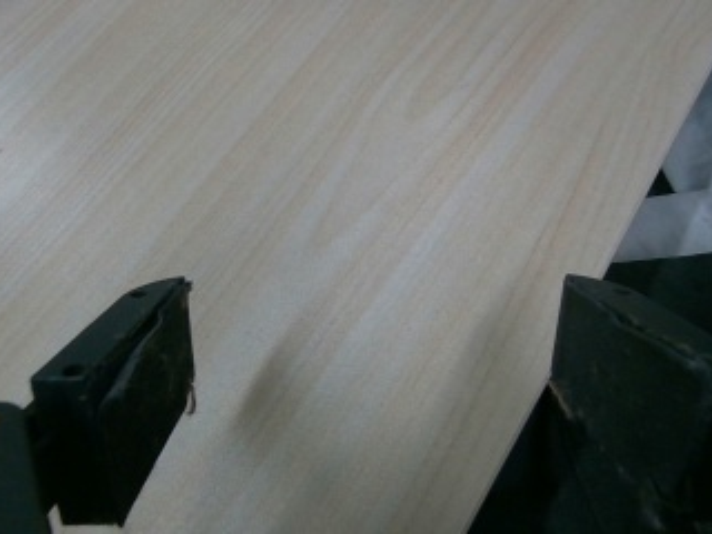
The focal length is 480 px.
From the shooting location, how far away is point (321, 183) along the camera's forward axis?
14.1 cm

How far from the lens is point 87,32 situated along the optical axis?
18.6 cm

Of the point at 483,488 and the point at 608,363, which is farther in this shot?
the point at 483,488

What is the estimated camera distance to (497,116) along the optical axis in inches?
5.59

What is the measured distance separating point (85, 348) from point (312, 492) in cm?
6.3

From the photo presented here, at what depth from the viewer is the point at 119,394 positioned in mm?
65

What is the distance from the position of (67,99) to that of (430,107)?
13.1 cm

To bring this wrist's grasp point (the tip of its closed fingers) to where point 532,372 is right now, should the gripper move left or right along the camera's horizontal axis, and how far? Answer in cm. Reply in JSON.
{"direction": "right", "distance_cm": 3.6}

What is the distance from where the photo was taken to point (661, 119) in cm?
13.4

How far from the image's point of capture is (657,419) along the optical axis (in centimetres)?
6.7

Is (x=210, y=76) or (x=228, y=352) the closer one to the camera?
(x=228, y=352)

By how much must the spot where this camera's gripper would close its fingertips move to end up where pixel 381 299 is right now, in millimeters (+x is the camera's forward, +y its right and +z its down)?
(11, 2, 1)

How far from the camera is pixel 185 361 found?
9.2 centimetres

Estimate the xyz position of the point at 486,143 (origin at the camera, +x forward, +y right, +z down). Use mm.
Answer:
(139, 37, -35)

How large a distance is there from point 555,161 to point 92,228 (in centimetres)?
13.8

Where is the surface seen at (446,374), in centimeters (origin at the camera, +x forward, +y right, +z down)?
(11.5, 2.1, 2.5)

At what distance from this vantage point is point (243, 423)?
4.59 inches

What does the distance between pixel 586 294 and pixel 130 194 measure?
13.2 centimetres

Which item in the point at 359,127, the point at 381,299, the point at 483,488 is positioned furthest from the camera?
the point at 359,127

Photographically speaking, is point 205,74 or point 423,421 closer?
point 423,421

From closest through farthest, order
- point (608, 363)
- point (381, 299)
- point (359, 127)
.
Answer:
point (608, 363), point (381, 299), point (359, 127)

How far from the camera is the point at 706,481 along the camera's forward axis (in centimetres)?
6.2

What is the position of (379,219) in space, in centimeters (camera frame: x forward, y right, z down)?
(13.4, 0.6, -1.3)

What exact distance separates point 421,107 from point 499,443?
3.80 inches

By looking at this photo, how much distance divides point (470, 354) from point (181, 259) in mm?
84

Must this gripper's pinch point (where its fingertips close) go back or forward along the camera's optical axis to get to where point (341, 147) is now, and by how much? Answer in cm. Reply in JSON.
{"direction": "forward", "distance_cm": 3.1}

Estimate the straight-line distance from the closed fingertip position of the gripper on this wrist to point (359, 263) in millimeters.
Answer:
18
